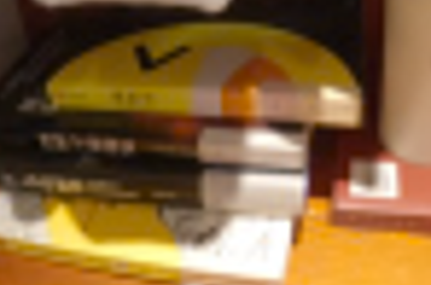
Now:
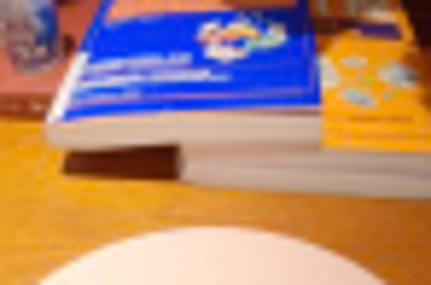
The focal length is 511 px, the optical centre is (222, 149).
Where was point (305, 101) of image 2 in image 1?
out of view
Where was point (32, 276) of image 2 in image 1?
out of view
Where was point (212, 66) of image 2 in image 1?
out of view
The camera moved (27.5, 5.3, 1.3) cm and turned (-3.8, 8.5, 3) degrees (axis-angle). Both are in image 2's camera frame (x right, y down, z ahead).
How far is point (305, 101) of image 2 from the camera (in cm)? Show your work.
Same point in image 1: out of view, so can't triangulate
Depth by eye ≈ 24.9 cm
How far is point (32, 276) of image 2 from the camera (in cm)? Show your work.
Same point in image 1: out of view, so can't triangulate
Depth by eye ≈ 24.7 cm
